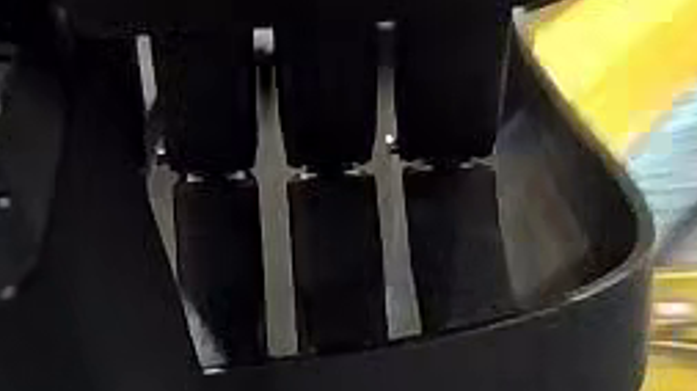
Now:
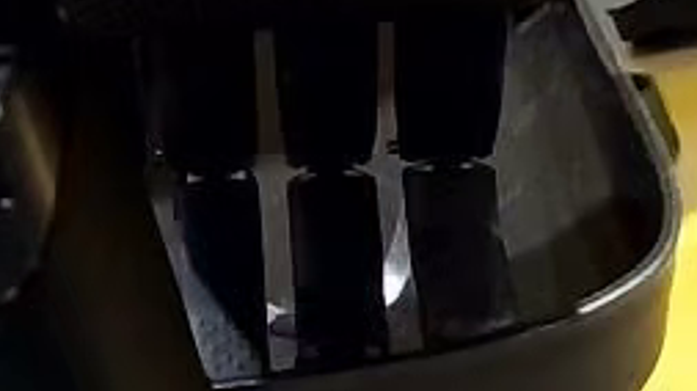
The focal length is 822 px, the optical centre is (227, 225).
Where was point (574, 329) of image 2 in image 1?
on the gripper
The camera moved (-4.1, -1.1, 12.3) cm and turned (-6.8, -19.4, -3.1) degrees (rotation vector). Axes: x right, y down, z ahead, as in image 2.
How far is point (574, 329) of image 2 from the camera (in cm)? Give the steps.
Same point in image 1: it moves with the camera, so can't triangulate
Estimated depth ≈ 9.0 cm
